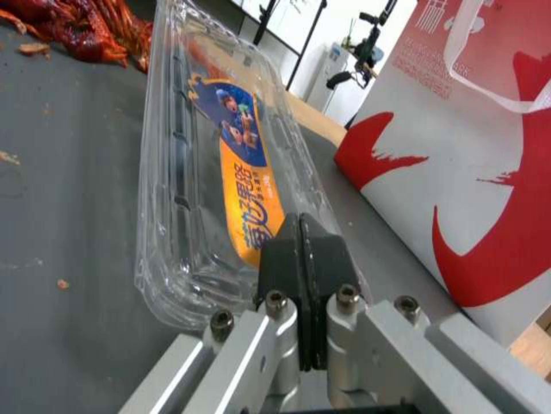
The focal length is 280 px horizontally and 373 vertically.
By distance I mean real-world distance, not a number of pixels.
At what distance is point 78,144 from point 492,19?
393mm

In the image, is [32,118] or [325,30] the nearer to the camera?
[32,118]

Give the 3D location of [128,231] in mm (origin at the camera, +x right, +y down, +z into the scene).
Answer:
(-69, 8, 129)

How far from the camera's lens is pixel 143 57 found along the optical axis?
0.872 feet

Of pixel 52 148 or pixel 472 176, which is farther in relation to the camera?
pixel 472 176

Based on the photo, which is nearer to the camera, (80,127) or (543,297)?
(80,127)

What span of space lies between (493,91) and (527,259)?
0.14 m

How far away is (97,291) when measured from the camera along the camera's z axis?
102mm

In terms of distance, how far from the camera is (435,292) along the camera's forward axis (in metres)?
0.31

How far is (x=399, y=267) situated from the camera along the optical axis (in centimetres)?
29.5

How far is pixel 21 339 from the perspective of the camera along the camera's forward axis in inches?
3.17

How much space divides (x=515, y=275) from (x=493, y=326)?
0.152ft

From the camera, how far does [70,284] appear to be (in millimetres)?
98

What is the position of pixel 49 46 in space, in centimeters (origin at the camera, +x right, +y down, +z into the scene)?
(-16.1, -8.7, 19.6)

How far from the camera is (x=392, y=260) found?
11.71 inches

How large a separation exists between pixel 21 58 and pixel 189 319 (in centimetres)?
16.9

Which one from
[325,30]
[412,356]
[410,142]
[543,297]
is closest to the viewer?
[412,356]

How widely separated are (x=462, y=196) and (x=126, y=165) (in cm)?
34.0

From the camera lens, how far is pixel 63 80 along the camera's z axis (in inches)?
7.19

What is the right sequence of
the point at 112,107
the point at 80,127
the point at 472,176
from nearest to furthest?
the point at 80,127
the point at 112,107
the point at 472,176

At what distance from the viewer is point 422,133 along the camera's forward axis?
353mm

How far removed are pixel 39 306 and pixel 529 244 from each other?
38.3cm

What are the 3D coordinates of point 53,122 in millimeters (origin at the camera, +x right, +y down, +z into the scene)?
(-121, -36, 150)
